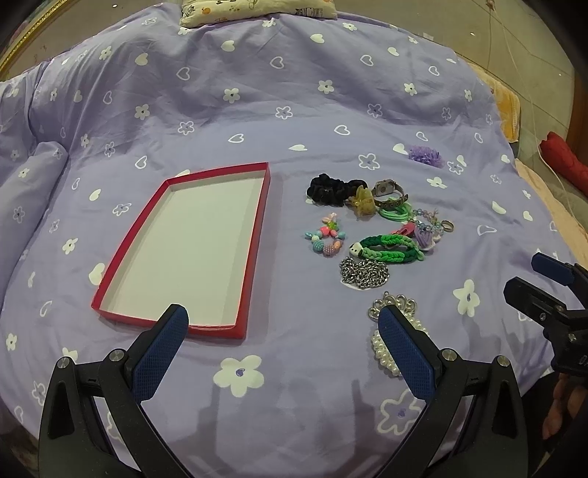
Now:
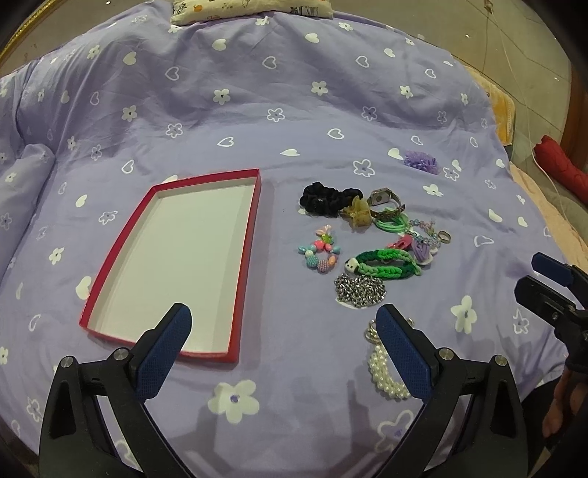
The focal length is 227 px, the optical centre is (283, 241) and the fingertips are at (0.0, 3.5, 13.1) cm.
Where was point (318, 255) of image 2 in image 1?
[323, 240]
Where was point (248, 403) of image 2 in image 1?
[253, 376]
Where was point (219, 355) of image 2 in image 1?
[228, 328]
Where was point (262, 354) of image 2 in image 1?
[269, 329]
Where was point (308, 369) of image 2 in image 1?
[312, 345]
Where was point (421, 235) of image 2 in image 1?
[424, 223]
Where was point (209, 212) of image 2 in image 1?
[220, 203]
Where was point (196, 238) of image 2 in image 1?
[207, 227]
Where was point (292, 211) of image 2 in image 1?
[299, 201]
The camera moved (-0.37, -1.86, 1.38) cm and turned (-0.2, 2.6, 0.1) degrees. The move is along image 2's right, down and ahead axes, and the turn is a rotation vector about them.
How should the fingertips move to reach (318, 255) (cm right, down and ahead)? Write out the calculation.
In image 1: (323, 240)
Lens distortion: small
Without the rotation = (323, 240) rotated by (0.2, -2.6, -0.1) degrees = (312, 239)
Parallax in y = 239 - 255 = -16 px
Pixels from centre = 239 - 241 = -2 px
Depth = (focal length · move down - pixels from centre · move ahead) / parallax = (227 · (-1.86) - (-2) · 1.38) / (-16) = (-422.22 - (-2.76)) / (-16) = -419.46 / (-16) = 26.2 cm
Right of the camera = (x - centre x) · depth / focal length = (318 - 283) · 26.2 / 227 = 4.0 cm
Down from the camera = (y - centre y) · depth / focal length = (255 - 241) · 26.2 / 227 = 1.6 cm
Offset = (right, down, depth) - fingertips = (4.0, 1.6, 26.2) - (0.0, 3.5, 13.1) = (4.0, -1.9, 13.1) cm
Between the fingers? no
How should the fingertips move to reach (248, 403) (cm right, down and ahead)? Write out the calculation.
In image 1: (253, 376)
Lens distortion: too large to triangulate
Estimated depth ≈ 14.6 cm
Right of the camera ≈ -2.8 cm
Down from the camera ≈ 12.9 cm
Offset = (right, down, depth) - fingertips = (-2.8, 12.9, 14.6) - (0.0, 3.5, 13.1) = (-2.8, 9.4, 1.5) cm
Between the fingers? no
